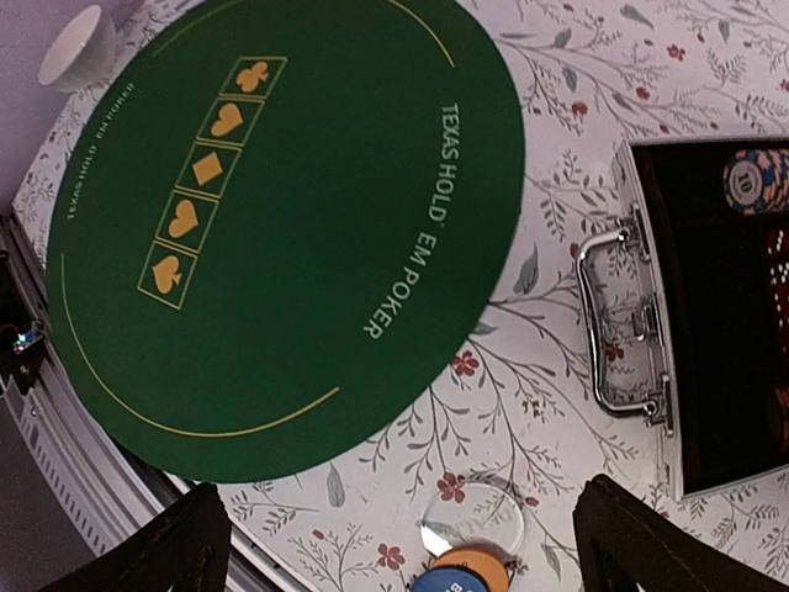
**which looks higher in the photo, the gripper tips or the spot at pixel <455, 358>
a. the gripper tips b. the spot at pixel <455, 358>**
b

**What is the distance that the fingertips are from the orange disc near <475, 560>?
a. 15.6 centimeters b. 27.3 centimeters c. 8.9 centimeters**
a

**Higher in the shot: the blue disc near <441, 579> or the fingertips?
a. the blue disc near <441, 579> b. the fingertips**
b

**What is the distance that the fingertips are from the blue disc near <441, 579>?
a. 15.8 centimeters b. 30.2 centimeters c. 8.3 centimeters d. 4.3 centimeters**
a

